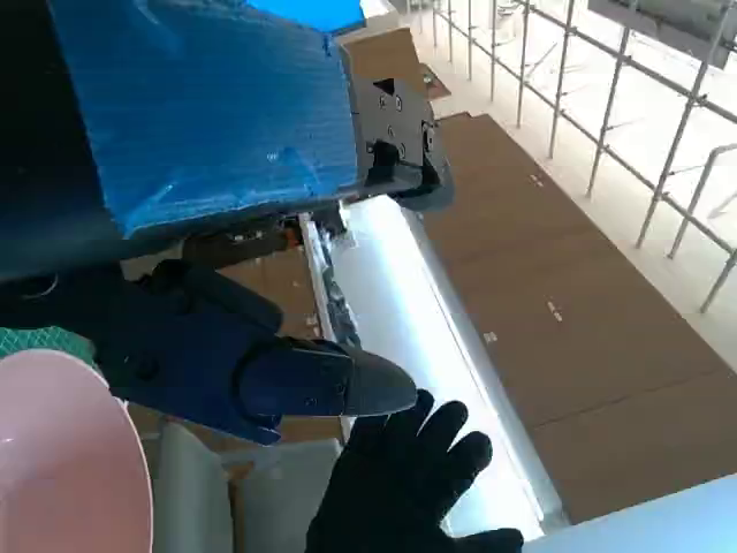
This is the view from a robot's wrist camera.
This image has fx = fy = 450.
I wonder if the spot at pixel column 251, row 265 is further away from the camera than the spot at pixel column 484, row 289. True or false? true
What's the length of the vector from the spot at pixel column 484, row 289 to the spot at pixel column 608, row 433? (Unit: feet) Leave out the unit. 3.0
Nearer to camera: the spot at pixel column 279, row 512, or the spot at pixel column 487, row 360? spot at pixel column 279, row 512
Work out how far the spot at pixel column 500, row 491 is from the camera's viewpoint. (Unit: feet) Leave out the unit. 6.6
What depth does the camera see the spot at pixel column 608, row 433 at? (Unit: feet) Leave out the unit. 5.9
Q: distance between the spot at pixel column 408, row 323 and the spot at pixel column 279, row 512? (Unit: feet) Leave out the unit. 4.6
